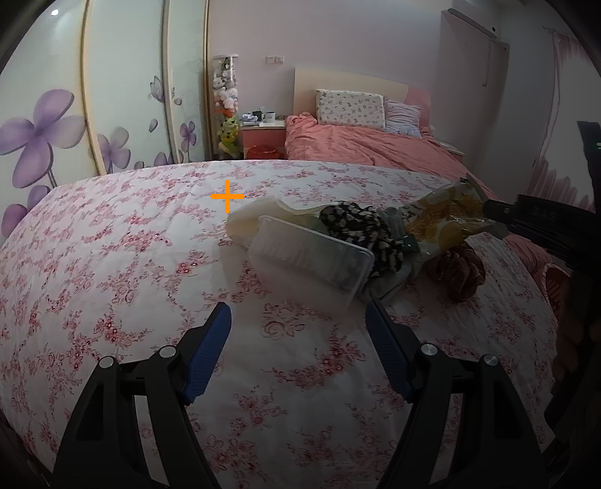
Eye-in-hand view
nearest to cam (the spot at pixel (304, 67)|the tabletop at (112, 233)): the tabletop at (112, 233)
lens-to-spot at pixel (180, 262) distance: 23.0cm
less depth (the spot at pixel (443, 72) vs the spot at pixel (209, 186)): the spot at pixel (209, 186)
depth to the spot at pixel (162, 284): 20.5cm
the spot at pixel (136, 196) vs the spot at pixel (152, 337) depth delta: 17.8cm
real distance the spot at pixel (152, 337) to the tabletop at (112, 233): 20.1cm
